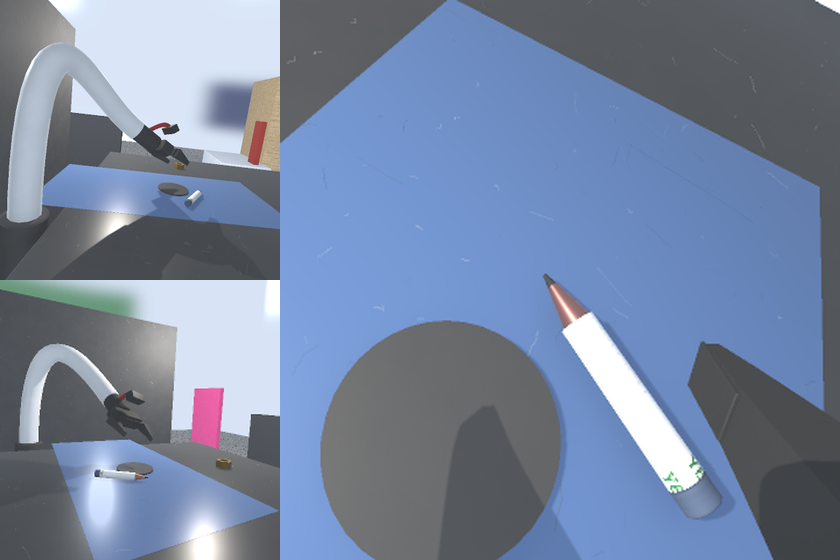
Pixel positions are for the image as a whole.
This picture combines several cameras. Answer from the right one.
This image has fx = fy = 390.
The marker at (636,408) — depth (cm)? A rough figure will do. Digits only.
18
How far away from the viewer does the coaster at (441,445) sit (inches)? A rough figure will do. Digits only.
6
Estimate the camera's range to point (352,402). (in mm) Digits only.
151
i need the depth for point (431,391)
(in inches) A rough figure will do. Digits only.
6
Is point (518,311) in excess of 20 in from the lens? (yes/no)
No
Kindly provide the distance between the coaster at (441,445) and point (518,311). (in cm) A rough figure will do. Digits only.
7
